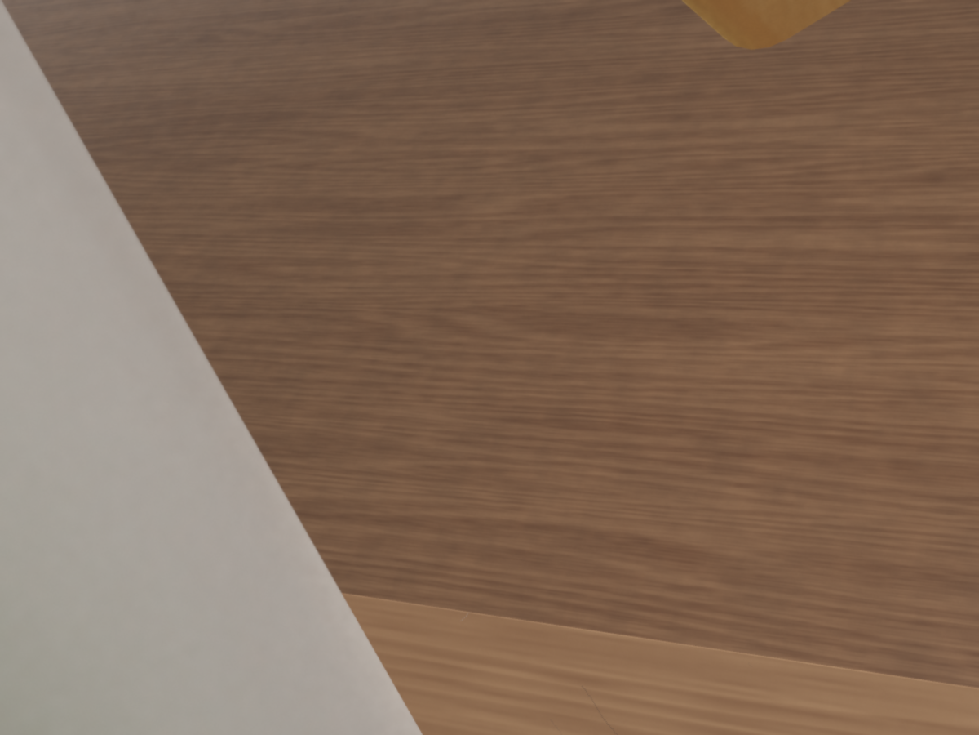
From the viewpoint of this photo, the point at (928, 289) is 1.93 m away.
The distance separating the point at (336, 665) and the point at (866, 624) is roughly 1.47 m.
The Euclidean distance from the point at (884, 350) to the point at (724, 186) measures 0.49 m.
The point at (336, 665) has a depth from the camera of 0.19 m.
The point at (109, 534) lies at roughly 0.15 m from the camera.
